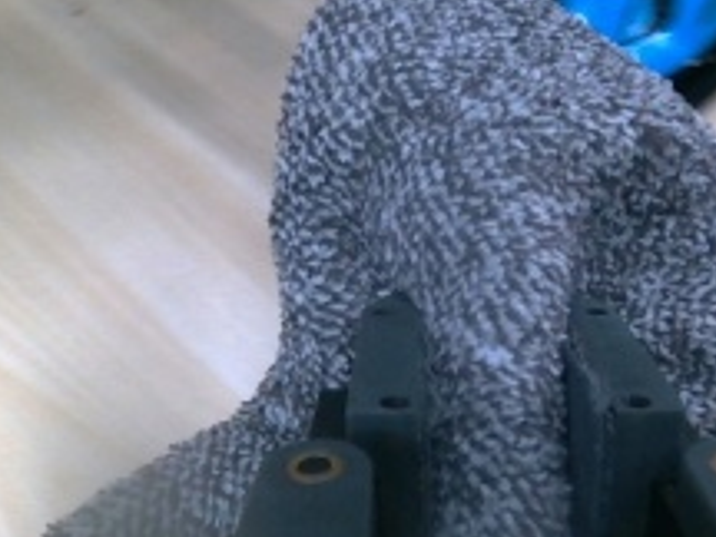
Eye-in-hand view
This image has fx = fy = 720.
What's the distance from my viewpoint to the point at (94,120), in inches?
That's 7 in.

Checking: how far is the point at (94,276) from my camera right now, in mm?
166 mm or so.

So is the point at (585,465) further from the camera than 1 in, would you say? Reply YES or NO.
YES

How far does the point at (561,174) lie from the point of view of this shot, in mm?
Maybe 91 mm.

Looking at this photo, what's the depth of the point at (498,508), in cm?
The camera is 7 cm from the point at (498,508).

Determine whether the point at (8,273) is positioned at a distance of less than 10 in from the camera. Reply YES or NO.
YES

